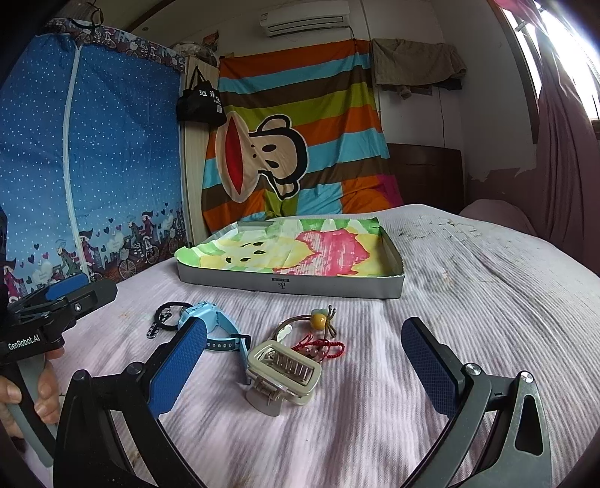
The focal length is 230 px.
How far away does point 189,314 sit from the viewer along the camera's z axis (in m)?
0.22

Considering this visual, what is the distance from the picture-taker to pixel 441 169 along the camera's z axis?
55.96 inches

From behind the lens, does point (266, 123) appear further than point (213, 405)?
Yes

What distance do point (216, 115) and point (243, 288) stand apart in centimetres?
138.4

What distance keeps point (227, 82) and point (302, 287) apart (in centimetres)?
185.4

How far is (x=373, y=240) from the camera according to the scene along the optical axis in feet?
1.49

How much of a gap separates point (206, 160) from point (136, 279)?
1.36m

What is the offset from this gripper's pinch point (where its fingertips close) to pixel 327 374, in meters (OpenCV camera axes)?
(0.022, 0.071, 0.054)

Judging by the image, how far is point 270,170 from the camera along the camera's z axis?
4.813 ft

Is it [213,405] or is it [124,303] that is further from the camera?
[124,303]

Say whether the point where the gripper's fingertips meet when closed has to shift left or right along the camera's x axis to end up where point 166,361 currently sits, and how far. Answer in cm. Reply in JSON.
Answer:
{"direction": "left", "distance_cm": 5.2}

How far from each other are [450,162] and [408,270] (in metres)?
1.60

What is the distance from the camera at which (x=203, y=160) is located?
1400 mm

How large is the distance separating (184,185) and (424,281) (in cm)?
140.9

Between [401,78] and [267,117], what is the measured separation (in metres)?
1.08

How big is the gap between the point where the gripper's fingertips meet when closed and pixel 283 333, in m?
0.12

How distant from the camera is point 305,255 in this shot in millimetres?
428

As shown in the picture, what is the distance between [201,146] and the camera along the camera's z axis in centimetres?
135.6

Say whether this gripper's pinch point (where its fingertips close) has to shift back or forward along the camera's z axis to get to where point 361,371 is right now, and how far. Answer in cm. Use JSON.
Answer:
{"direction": "forward", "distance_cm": 4.6}

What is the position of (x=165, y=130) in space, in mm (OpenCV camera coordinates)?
(-740, -664, 961)

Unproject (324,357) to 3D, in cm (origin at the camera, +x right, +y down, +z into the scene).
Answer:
(2.2, 9.8, 20.1)

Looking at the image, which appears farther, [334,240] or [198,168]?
[198,168]

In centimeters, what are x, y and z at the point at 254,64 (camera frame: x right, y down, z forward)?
(-38.4, -152.3, 137.3)

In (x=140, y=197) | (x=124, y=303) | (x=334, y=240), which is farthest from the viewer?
(x=140, y=197)

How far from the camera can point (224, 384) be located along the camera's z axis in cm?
17.5

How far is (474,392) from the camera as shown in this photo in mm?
48

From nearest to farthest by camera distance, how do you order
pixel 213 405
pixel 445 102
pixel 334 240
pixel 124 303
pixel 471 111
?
1. pixel 213 405
2. pixel 124 303
3. pixel 334 240
4. pixel 471 111
5. pixel 445 102
